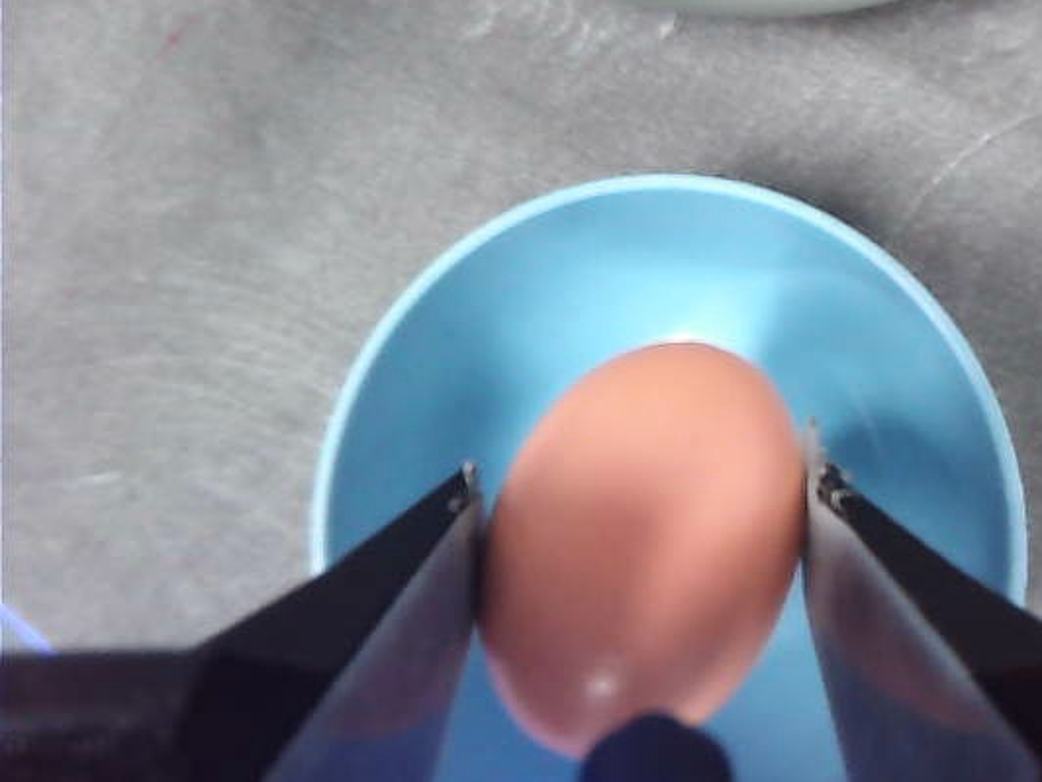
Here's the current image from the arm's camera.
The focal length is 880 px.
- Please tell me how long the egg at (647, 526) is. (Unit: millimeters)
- 58 mm
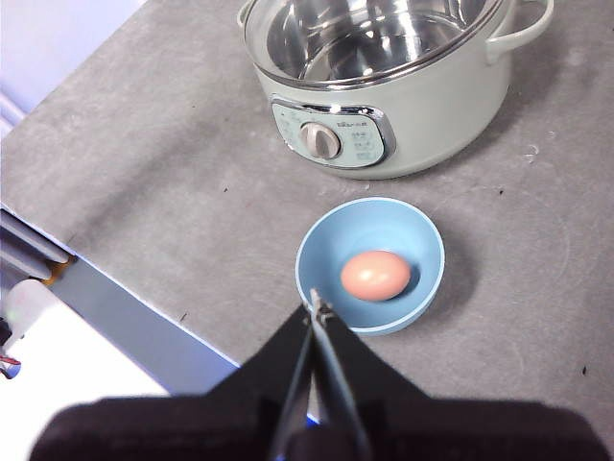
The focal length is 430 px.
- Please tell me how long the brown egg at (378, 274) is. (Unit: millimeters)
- 58 mm
